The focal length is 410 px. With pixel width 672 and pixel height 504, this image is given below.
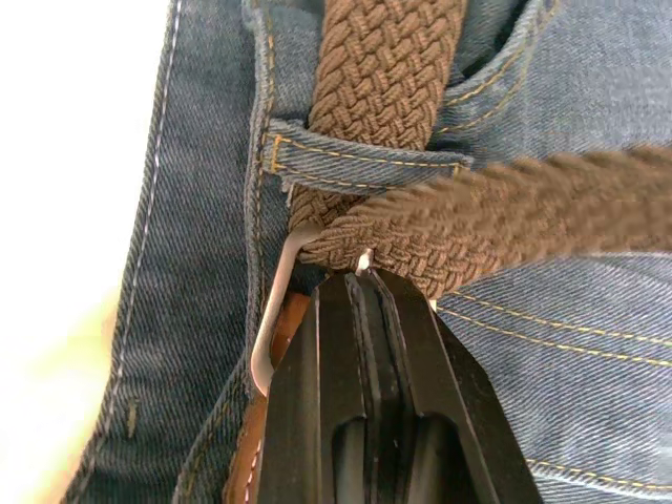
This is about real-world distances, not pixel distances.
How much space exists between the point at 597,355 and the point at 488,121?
0.072 metres

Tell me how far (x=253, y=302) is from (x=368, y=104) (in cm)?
5.3

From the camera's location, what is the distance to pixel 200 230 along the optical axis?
107 millimetres

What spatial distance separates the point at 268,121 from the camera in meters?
0.096

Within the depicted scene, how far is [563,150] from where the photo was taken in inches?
4.68

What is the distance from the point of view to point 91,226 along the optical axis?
107 mm

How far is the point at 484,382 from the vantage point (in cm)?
6.2

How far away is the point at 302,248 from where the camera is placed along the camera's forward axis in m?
0.096

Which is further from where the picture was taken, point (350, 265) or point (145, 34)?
point (145, 34)

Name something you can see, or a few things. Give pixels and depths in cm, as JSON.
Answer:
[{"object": "silver buckle", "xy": [274, 303], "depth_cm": 9.3}, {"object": "braided belt", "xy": [387, 62], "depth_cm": 9.1}]

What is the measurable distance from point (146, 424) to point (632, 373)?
0.422ft

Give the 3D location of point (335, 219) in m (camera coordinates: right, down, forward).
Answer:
(0.000, -0.007, 0.095)

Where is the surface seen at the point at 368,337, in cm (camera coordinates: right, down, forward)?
(0.5, 1.4, 6.8)

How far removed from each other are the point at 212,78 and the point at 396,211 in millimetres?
63

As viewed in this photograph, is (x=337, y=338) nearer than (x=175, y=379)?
Yes

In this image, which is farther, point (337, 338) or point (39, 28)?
point (39, 28)

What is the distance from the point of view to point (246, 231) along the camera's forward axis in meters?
0.104

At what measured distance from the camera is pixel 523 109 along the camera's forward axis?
0.117 m
